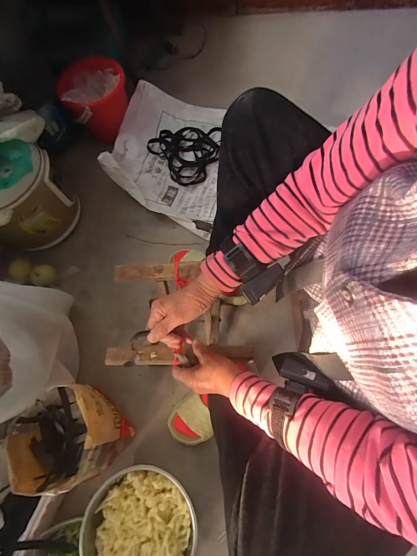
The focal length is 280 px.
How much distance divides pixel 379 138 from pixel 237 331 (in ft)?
1.979

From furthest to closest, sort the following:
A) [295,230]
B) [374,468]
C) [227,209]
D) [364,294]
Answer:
1. [227,209]
2. [295,230]
3. [374,468]
4. [364,294]

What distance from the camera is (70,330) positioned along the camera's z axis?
72.2 centimetres

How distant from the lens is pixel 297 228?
0.380 m

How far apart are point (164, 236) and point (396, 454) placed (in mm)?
776

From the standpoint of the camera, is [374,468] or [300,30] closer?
[374,468]

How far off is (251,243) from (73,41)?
1178 millimetres

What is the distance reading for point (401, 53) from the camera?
1020 mm

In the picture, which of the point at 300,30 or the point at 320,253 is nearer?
the point at 320,253

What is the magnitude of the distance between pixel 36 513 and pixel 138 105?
1185 millimetres

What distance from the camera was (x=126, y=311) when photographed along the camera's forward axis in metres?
0.831

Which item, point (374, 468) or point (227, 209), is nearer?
point (374, 468)

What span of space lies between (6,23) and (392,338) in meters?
1.193

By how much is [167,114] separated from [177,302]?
0.883 metres

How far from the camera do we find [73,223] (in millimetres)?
882

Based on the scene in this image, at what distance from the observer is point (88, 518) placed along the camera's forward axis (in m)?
0.597

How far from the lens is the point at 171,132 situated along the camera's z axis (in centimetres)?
99.3

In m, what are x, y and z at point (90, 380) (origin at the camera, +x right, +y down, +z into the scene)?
(-0.312, 0.273, 0.730)

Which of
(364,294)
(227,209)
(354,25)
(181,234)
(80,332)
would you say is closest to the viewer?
(364,294)

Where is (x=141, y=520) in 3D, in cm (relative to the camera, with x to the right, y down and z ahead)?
(-14.5, 52.5, 59.6)

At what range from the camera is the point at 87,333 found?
804 millimetres

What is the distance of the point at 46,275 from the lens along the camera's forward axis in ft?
2.733

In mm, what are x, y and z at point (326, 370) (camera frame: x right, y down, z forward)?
(151, 118, 352)
